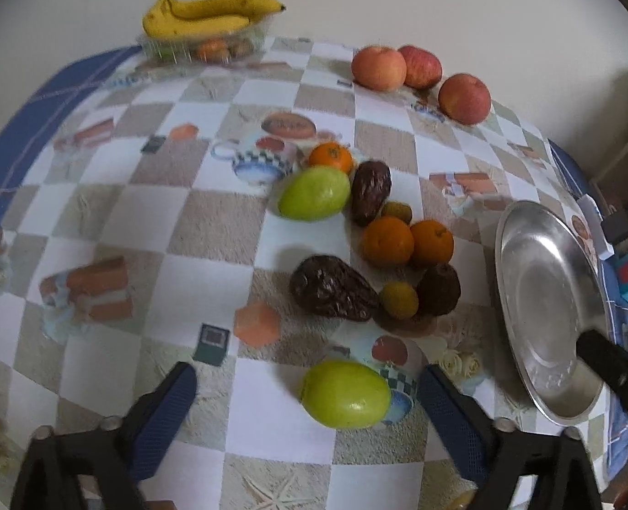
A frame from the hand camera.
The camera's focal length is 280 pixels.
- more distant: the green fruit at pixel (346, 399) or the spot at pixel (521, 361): the spot at pixel (521, 361)
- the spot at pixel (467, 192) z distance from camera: 10.1 inches
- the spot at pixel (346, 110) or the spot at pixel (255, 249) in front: the spot at pixel (255, 249)
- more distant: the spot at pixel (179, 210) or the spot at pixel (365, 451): the spot at pixel (179, 210)
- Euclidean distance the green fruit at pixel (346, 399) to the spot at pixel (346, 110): 10.9 inches
